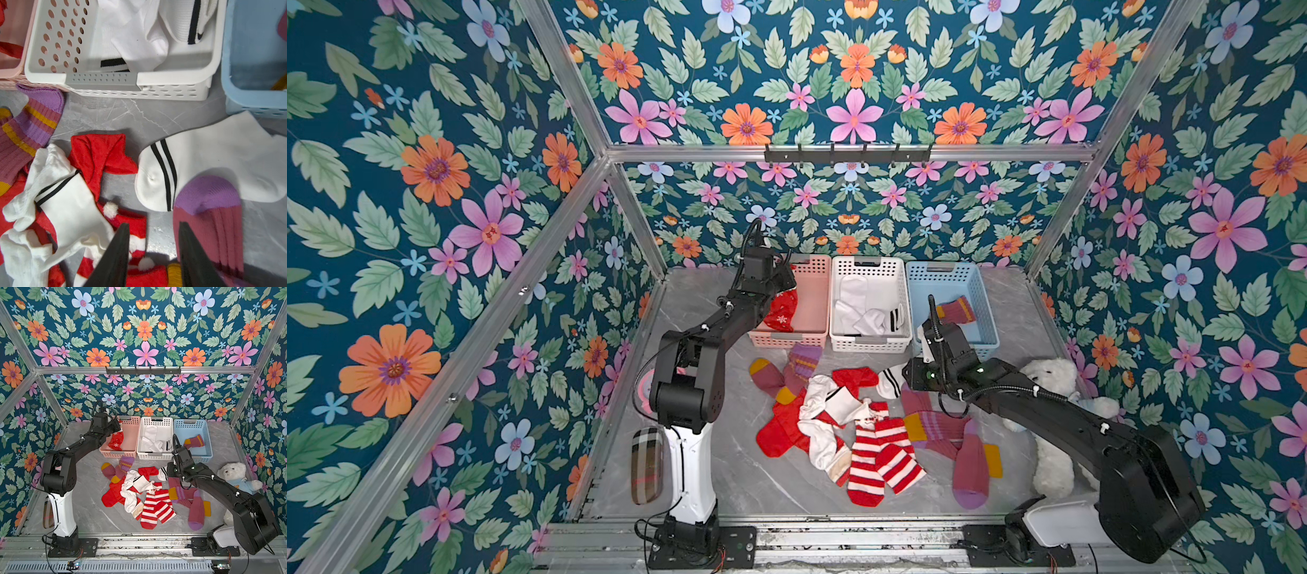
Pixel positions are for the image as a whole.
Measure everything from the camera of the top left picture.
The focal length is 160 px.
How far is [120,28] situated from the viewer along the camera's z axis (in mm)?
222

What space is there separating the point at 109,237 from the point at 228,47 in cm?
22.3

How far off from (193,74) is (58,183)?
22.3 centimetres

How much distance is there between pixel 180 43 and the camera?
0.691ft

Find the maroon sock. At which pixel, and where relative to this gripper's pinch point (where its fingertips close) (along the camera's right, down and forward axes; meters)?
(208, 196), offset (0.064, 0.004, 0.072)

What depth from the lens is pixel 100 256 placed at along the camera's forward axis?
215 millimetres

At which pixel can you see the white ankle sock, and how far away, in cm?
(222, 159), 18.0 cm

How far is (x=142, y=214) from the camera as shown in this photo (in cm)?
20.9

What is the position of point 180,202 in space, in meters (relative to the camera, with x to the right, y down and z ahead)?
(0.040, 0.058, 0.172)

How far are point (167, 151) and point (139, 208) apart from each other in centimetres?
7.8

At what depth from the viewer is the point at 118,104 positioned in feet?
0.781

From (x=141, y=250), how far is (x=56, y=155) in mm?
167

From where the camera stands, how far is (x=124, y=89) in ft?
0.486

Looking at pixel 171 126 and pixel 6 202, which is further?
pixel 6 202

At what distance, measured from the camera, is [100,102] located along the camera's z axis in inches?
9.85

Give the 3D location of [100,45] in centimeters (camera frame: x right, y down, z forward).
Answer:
(-6.8, -14.6, 25.4)

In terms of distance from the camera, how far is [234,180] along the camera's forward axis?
0.175m

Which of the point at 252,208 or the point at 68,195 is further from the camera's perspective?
the point at 68,195

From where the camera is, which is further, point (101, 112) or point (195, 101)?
point (101, 112)
